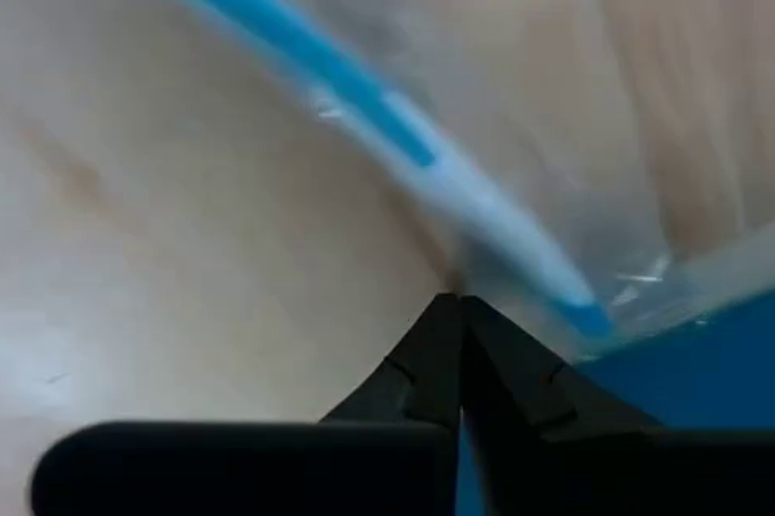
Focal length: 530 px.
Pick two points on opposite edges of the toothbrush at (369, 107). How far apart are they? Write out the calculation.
True size ≈ 1.1 cm
Endpoints: (348, 134), (388, 84)
Size in the image = sqrt((388 - 348)^2 + (134 - 84)^2) = 64 px
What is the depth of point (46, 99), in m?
0.081
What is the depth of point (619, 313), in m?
0.123
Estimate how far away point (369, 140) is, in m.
0.090
